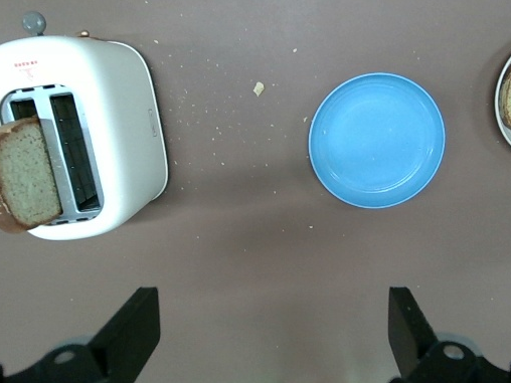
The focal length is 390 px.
To push the toaster off the farther of the photo's left and right edges, which side of it do I poke, left or right?
Answer:
left
In the picture, is moving to the toaster from the centre a move away from or towards the right edge?
Answer:
away from
